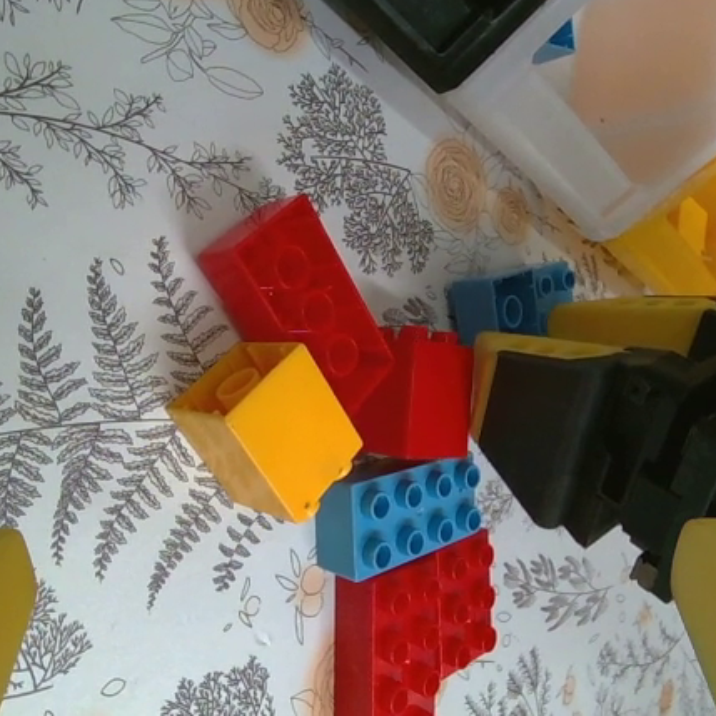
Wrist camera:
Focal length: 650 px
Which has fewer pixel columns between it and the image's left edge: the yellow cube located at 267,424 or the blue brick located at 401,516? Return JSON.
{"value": "the yellow cube"}

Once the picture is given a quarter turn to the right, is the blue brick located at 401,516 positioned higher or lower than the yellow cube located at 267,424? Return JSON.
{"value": "lower"}

